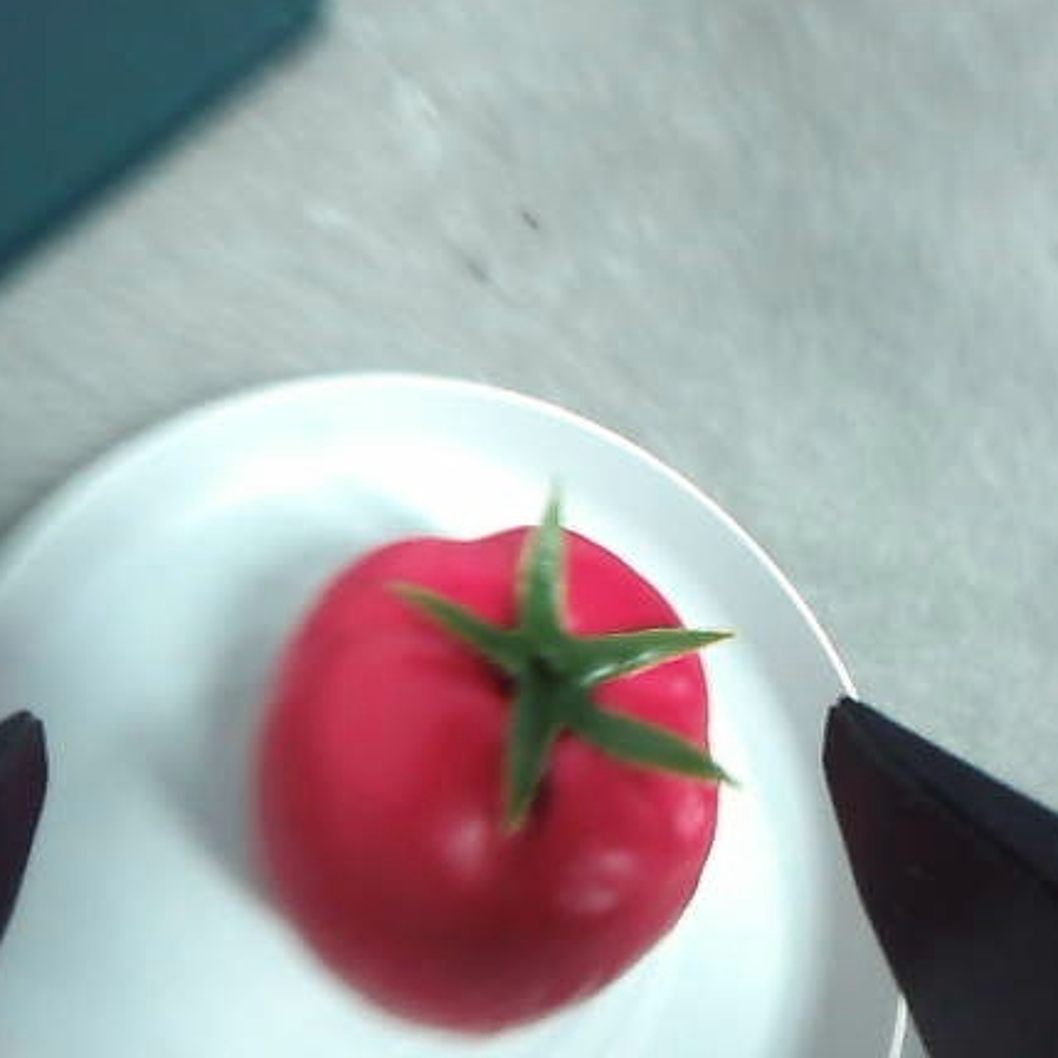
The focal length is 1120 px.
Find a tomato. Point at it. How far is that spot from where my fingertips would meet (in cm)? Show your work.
Where the fingertips would meet: pixel (449, 736), depth ≈ 12.3 cm
Tomato: pixel (489, 775), depth ≈ 16.4 cm
Forward = object depth − fingertip depth = 16.4 − 12.3 = 4.1 cm
Right of the fingertips ≈ 0.6 cm
Down from the fingertips ≈ 1.6 cm
Distance = √(forward² + right² + down²) = √(4.1² + 0.6² + 1.6²) = 4.4 cm
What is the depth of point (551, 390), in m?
0.276
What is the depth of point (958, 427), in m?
0.301
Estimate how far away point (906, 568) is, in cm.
27.7
